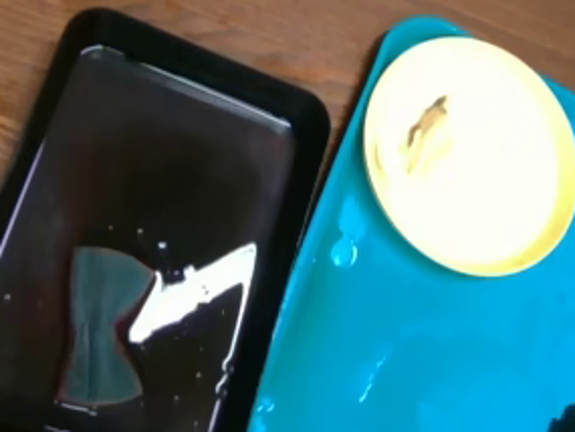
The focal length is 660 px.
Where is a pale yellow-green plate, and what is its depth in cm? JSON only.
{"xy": [475, 156], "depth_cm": 51.9}
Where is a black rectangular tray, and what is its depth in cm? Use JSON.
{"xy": [170, 118], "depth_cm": 45.9}
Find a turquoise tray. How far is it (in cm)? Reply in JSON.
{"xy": [535, 402], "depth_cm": 49.0}
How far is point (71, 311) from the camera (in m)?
0.416
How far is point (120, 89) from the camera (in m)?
0.453
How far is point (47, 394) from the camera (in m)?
0.402
